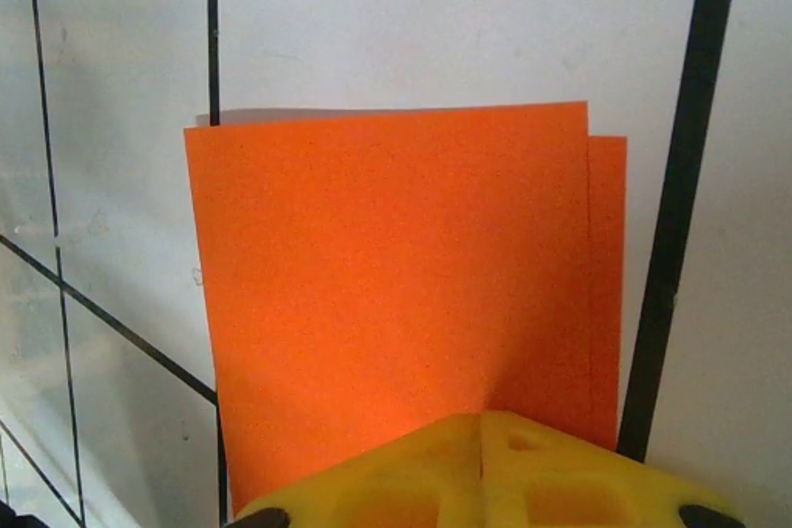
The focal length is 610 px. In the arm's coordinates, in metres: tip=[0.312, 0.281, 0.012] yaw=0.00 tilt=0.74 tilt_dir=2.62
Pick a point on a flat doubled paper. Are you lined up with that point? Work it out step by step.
Flat doubled paper: at (392, 277)
Spot straight below the gripper: (489, 439)
Error right in the picture ≈ -0.018 m
Error up in the picture ≈ 0.024 m
Picture right, in the arm's axes = (cos(yaw), sin(yaw)) = (cos(0.00), sin(0.00)) = (1.000, 0.000)
Picture up, in the arm's axes = (-sin(yaw), cos(yaw)) = (0.000, 1.000)
Move = error right × picture right + error up × picture up = -0.018 × (1.000, 0.000) + 0.024 × (0.000, 1.000) = (-0.018, 0.024) m
Target = tip + move = (0.312, 0.281) + (-0.018, 0.024) = (0.294, 0.305) m
Distance to move = √((-0.018)² + 0.024²) = 0.030 m
Lined up (within 0.02 m)? 0.030 ≥ 0.02, so no
